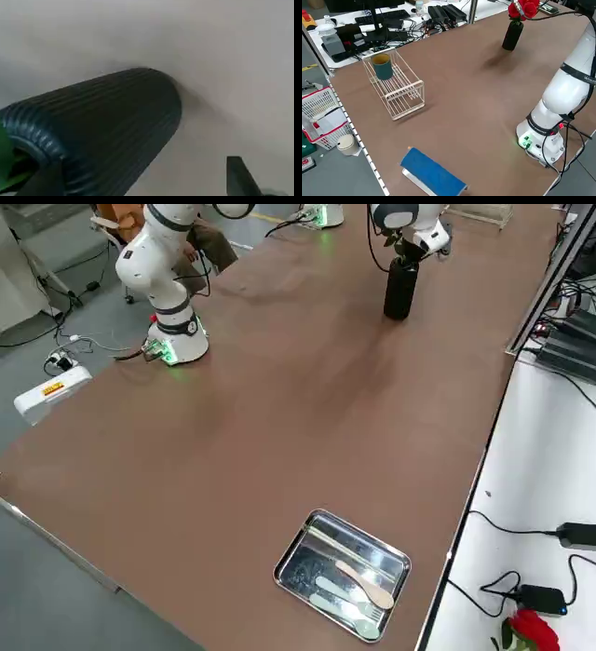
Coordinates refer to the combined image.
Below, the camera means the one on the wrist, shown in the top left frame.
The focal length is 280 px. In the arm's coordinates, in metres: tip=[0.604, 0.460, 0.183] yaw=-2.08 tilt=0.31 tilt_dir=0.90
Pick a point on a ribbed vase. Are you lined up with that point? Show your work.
Ribbed vase: pixel (104, 127)
Going straight down, the gripper lands at: (200, 99)
Error right in the picture ≈ -0.035 m
Error up in the picture ≈ 0.011 m (measured in the arm's xy plane; from this camera angle, the point appears below the landing spot)
Picture right, in the arm's axes = (cos(yaw), sin(yaw)) = (cos(-2.08), sin(-2.08)) = (-0.487, -0.873)
Picture up, in the arm's axes = (-sin(yaw), cos(yaw)) = (0.873, -0.487)
Move = error right * picture right + error up * picture up = -0.035 * (-0.487, -0.873) + 0.011 * (0.873, -0.487) = (0.027, 0.025) m
New position = tip + move = (0.604, 0.460) + (0.027, 0.025) = (0.631, 0.485) m
Length of the move = sqrt(0.027^2 + 0.025^2) = 0.037 m
Lined up (within 0.02 m)? 0.037 >= 0.02, so no
